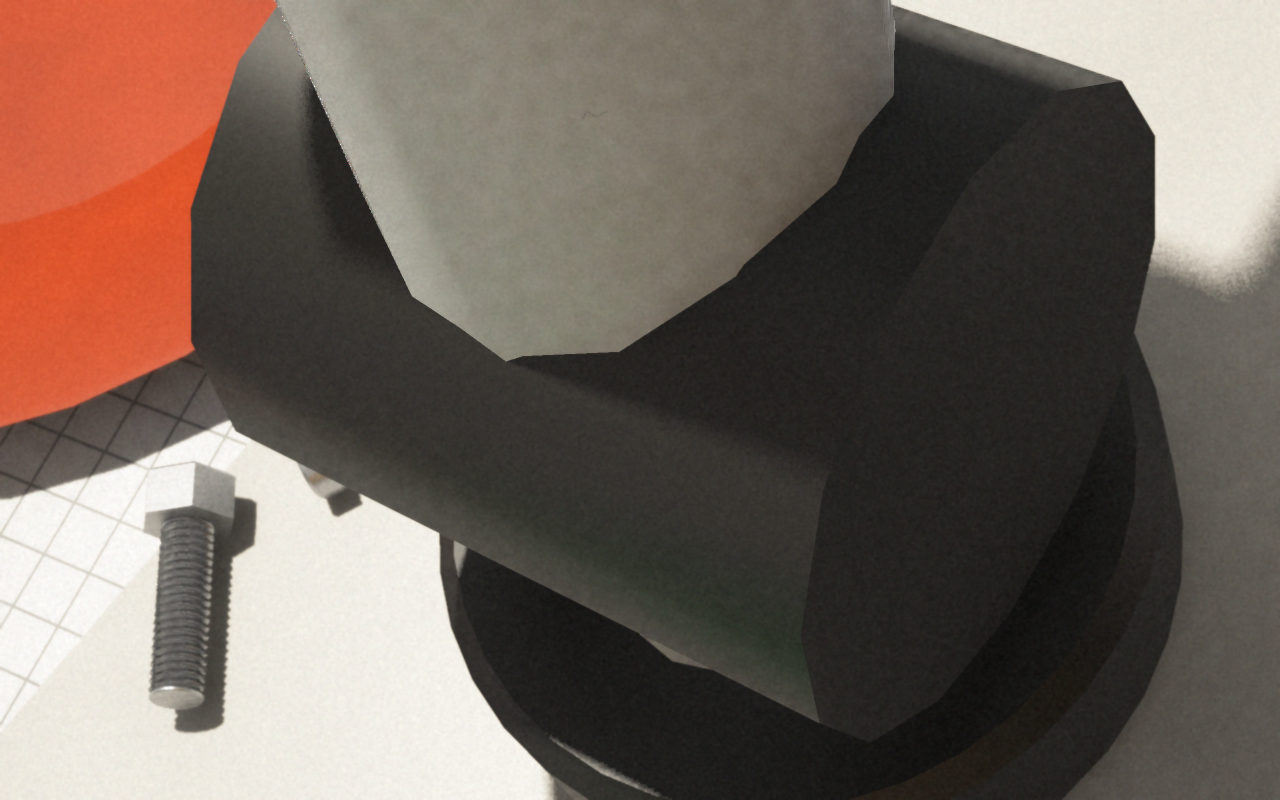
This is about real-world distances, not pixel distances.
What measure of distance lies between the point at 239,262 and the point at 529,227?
0.061 m

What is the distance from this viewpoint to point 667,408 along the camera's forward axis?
0.279 meters

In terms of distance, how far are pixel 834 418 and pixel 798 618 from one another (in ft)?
0.083

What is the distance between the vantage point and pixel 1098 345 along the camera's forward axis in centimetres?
33.0

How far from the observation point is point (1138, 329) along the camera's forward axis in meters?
0.412

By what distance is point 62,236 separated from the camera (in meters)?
0.481

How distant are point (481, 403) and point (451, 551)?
98 mm

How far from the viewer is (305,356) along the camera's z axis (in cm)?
31.2

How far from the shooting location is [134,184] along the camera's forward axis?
1.588 ft

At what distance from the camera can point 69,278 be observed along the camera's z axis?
0.470m

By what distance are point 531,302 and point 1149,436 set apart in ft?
0.413

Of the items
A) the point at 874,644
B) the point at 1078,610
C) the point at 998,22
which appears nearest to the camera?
the point at 874,644

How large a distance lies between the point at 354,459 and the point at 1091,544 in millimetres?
112

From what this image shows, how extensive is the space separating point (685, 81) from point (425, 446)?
7.4 cm

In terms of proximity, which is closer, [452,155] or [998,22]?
[452,155]

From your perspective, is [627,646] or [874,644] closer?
[874,644]

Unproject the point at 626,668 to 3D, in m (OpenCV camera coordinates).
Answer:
(-0.002, 0.041, 0.371)

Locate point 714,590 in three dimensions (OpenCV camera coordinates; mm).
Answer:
(9, 22, 285)

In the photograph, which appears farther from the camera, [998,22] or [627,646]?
[998,22]

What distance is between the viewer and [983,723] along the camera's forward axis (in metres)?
0.351

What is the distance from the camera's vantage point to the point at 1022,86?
0.933ft

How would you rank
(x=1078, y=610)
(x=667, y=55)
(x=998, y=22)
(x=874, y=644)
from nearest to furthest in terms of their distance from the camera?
(x=667, y=55)
(x=874, y=644)
(x=1078, y=610)
(x=998, y=22)

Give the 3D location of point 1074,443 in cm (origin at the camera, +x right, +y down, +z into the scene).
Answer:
(6.0, 0.6, 33.7)
